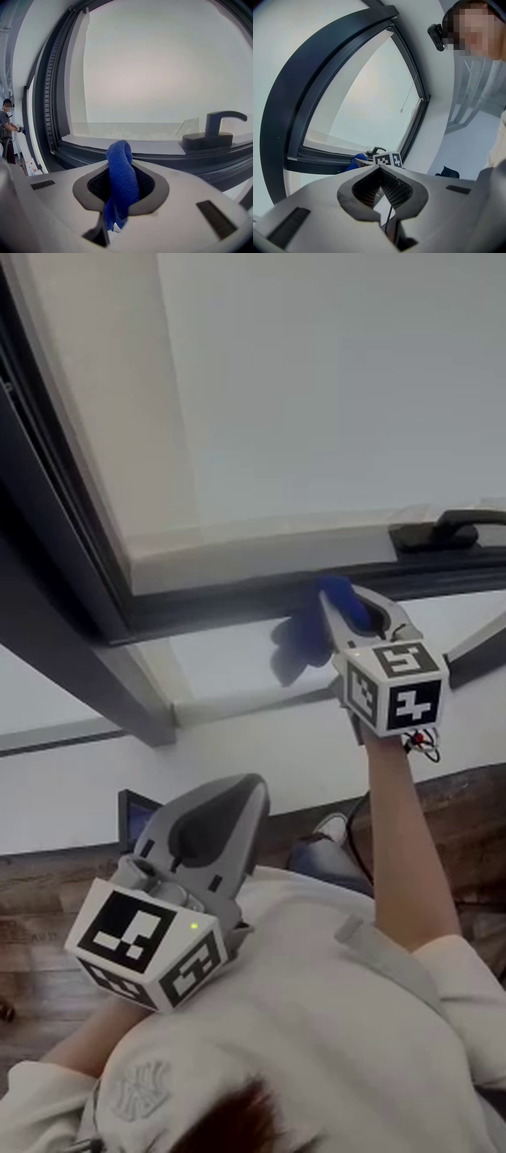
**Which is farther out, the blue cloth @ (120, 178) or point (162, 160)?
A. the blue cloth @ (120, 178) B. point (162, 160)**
B.

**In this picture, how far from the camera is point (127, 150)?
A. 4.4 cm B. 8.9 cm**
B.

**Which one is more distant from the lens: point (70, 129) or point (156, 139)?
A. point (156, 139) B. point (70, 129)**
B.

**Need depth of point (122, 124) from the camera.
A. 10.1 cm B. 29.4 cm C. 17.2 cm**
C.

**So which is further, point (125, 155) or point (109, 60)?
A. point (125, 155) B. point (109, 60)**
B.

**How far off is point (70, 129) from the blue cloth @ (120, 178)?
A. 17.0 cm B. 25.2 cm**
B.

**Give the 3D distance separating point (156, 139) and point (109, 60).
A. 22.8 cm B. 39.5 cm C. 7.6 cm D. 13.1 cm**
A.

